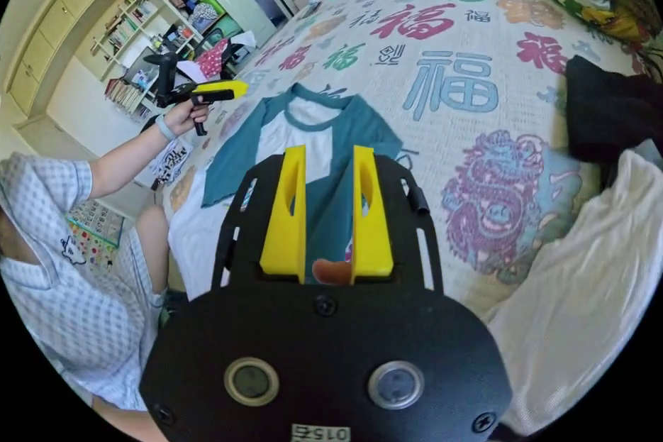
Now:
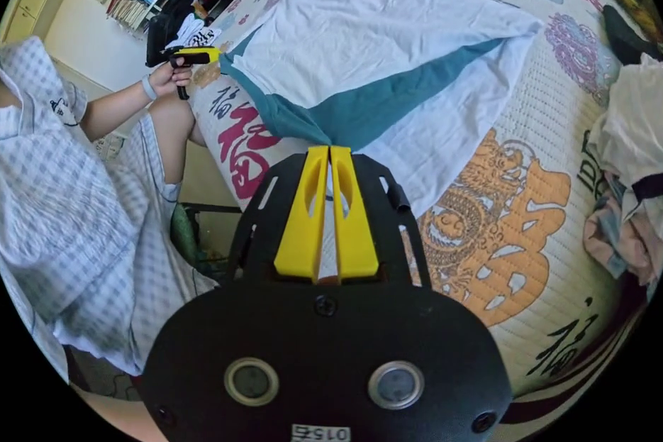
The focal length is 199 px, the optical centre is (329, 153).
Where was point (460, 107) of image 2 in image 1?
hidden
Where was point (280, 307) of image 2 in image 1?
on the gripper
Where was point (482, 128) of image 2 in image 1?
hidden
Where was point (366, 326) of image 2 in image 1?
on the gripper
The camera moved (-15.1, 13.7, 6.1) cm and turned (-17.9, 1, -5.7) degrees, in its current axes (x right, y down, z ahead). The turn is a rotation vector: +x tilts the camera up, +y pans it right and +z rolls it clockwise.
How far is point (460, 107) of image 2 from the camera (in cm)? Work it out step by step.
In image 1: hidden, so can't triangulate
Depth by eye: about 15.7 cm
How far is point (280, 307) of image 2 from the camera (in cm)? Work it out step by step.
In image 1: it moves with the camera, so can't triangulate
Depth by eye: about 4.3 cm
